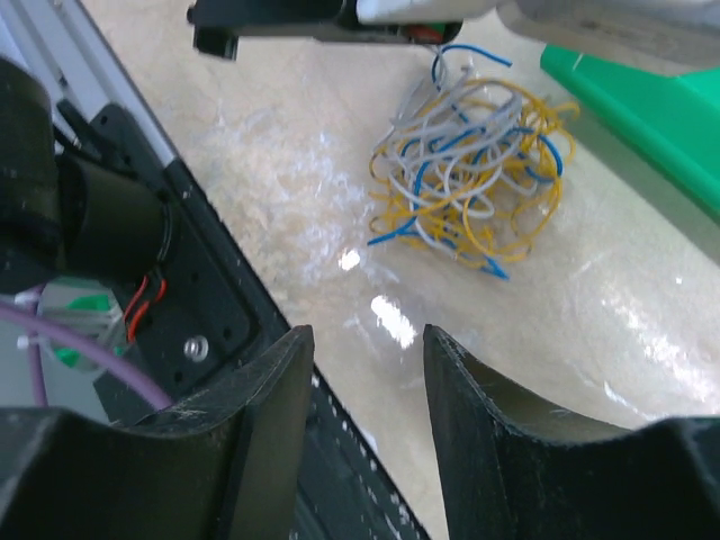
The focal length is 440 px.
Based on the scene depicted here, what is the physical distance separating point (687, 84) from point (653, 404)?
12.3 cm

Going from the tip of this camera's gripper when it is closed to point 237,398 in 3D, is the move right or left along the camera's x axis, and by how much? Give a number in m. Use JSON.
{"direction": "left", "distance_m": 0.023}

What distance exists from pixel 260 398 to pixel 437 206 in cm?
14.6

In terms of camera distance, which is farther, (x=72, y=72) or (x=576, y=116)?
(x=72, y=72)

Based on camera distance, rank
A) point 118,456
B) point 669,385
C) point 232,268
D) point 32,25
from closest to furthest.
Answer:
point 118,456 → point 669,385 → point 232,268 → point 32,25

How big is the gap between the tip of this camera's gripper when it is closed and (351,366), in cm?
8.3

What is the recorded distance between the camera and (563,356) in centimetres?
19.4

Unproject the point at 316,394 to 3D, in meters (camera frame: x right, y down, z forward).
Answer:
(-0.027, 0.061, 0.228)

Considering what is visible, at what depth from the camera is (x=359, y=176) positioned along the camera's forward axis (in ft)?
0.784

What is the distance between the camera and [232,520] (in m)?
0.070

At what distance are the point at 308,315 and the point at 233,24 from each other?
0.148 metres

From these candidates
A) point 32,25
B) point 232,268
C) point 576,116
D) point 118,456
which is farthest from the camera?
point 32,25

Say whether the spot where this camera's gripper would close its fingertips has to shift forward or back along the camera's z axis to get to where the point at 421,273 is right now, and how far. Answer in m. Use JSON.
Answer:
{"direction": "forward", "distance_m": 0.071}

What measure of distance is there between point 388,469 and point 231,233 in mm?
158

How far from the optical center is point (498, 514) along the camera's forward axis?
0.067 m

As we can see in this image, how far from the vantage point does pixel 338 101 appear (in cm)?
24.9

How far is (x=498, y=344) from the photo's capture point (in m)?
0.204

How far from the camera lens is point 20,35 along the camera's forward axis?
354mm

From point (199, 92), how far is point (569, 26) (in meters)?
0.271

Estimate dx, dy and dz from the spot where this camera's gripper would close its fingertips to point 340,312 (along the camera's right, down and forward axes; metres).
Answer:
(-0.014, 0.001, 0.083)

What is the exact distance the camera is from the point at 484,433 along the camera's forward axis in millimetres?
70

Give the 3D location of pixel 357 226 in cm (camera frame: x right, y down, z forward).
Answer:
(-0.6, -2.7, 23.6)

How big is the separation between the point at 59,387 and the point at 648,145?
36.3cm

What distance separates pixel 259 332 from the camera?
24.4 centimetres

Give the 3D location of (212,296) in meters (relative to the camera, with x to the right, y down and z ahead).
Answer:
(-0.089, 0.011, 0.251)

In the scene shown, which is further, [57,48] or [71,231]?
[57,48]
